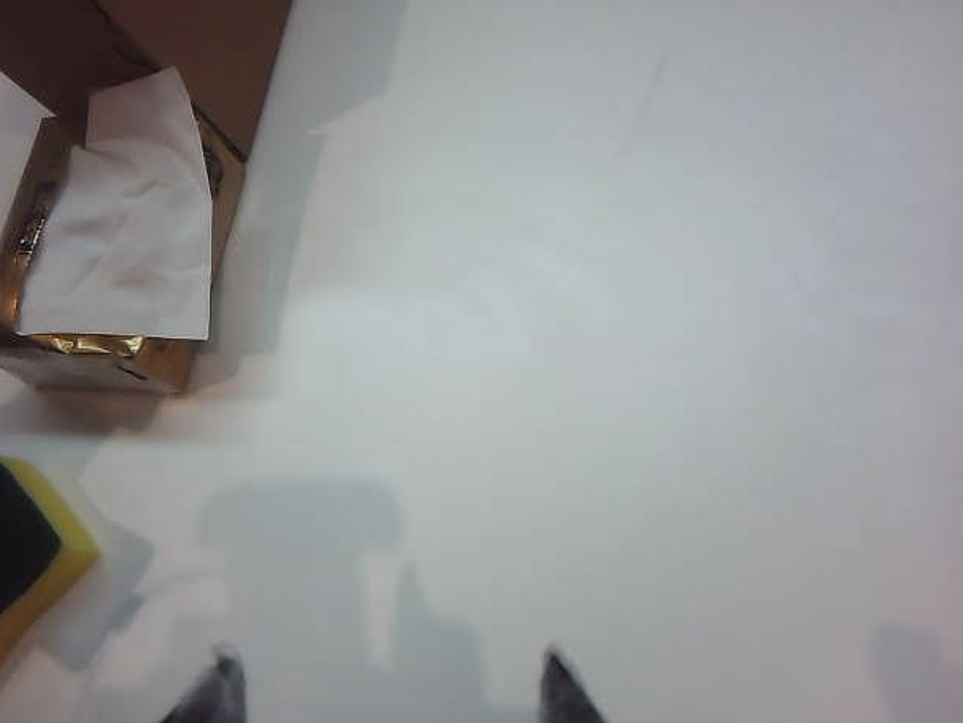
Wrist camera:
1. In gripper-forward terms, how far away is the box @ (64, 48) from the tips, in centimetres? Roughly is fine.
About 30 centimetres
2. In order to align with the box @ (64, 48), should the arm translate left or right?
Left
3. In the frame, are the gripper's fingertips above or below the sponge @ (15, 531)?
Below
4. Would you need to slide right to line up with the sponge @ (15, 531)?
No
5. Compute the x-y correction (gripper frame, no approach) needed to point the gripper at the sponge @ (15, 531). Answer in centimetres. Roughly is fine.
21 centimetres left / 16 centimetres down
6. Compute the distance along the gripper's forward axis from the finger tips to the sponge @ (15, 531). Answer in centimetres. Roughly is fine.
About 19 centimetres
